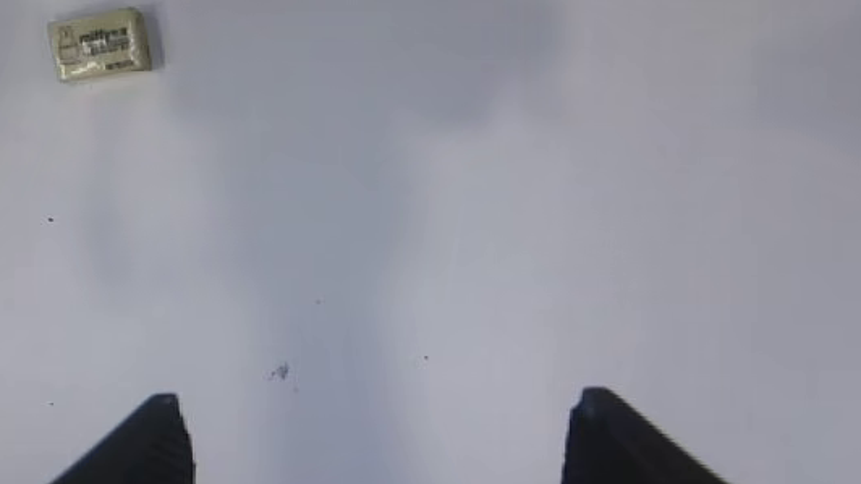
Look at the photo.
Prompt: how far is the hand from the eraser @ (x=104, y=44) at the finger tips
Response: 21.7 cm

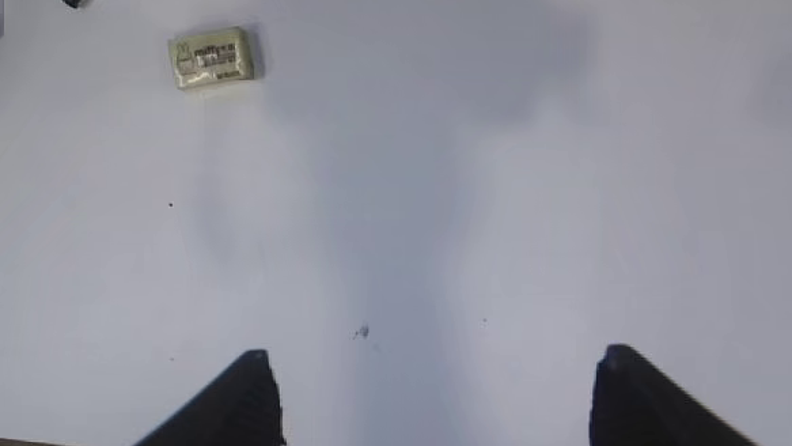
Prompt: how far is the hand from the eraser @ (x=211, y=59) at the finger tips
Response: 21.7 cm

